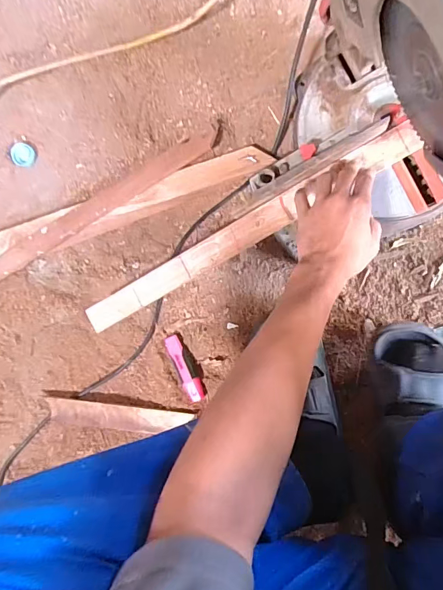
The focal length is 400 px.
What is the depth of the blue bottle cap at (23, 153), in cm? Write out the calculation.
Edges: (9, 154), (37, 154)
Real size ≈ 4.1 cm
Apparent size = 37 - 9 = 28 px
Distance = focal length · real size / apparent size = 400 · 4.1 / 28 = 58.6 cm
